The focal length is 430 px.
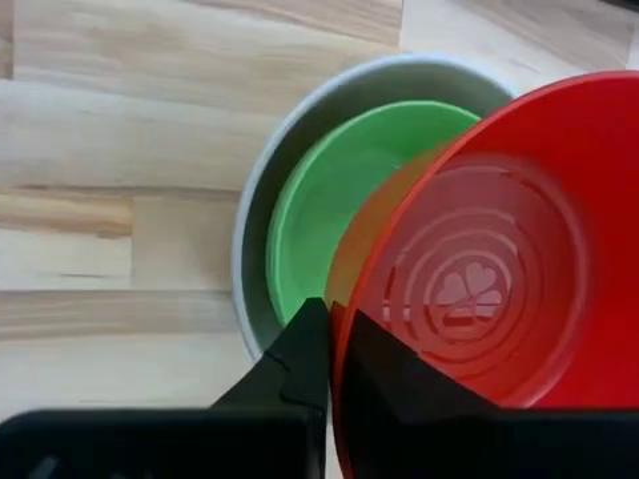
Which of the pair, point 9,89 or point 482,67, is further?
point 482,67

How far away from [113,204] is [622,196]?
19.3cm

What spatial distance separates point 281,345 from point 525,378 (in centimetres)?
10.3

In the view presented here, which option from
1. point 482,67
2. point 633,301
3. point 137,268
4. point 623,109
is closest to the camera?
point 623,109

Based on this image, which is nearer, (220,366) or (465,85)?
(465,85)

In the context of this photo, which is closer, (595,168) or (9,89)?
(595,168)

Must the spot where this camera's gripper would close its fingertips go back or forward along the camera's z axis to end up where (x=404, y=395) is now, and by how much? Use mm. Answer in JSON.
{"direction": "back", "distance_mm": 47}

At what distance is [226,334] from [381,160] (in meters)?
0.12

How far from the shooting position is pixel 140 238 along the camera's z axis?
0.651ft

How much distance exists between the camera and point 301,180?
0.15m

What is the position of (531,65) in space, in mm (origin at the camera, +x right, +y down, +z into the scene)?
(129, -106, 272)

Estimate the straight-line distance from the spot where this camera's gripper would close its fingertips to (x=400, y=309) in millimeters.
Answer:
28

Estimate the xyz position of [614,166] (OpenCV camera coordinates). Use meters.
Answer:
(0.083, -0.020, 0.127)

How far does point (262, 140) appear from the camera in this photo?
0.21m

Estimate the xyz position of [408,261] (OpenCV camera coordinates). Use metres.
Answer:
(0.025, 0.006, 0.127)

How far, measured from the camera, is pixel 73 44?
17.9 cm

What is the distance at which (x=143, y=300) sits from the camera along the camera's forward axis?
7.95 inches

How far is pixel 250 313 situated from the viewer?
14.6 cm

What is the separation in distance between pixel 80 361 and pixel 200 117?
12.9cm

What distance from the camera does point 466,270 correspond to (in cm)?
13.4

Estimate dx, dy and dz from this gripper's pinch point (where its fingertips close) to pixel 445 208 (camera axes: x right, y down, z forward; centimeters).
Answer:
(3.4, -2.9, 1.7)

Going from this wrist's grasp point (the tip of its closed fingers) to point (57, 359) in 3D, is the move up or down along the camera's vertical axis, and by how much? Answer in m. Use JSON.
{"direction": "down", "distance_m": 0.036}

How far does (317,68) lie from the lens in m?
0.22

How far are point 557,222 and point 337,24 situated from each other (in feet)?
0.49

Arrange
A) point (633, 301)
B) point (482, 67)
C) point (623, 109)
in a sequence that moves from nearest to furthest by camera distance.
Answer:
point (623, 109) < point (633, 301) < point (482, 67)

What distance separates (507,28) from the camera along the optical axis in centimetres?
26.2

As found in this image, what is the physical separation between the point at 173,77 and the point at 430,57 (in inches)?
4.49
